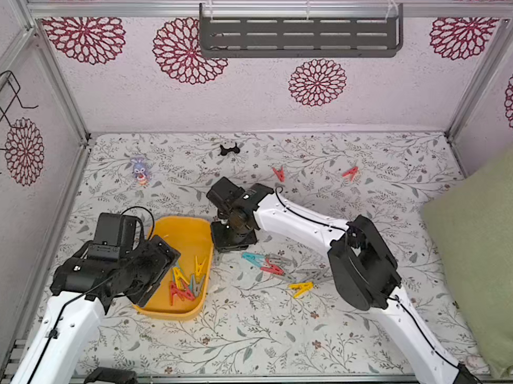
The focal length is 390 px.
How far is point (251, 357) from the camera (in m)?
0.824
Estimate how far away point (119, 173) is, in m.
1.149
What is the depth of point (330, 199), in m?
1.087
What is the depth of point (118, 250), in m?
0.597
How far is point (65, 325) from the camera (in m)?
0.483
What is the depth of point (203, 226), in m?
0.956
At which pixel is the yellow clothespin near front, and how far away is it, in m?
(300, 288), 0.913 m
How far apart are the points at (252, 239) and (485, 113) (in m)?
0.786
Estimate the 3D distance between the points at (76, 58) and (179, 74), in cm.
27.8
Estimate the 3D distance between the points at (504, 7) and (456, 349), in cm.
81.4
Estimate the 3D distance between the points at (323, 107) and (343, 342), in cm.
68.9
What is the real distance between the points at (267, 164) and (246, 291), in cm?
39.3
